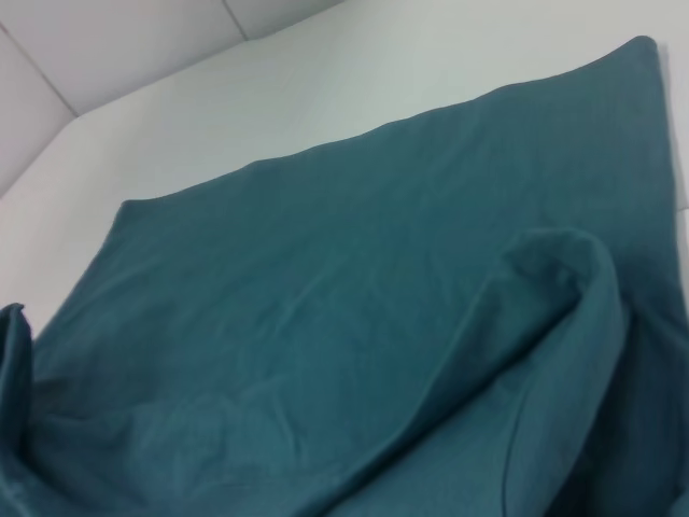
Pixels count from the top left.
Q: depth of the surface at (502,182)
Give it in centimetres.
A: 43.6
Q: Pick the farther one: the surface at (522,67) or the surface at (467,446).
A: surface at (522,67)
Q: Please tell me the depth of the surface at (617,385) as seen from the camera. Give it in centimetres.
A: 29.0
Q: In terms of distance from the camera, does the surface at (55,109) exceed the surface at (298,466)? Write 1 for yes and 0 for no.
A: 1
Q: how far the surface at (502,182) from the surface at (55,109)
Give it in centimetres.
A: 95.6
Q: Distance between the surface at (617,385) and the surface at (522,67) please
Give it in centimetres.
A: 32.5
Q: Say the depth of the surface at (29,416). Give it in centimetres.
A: 48.7
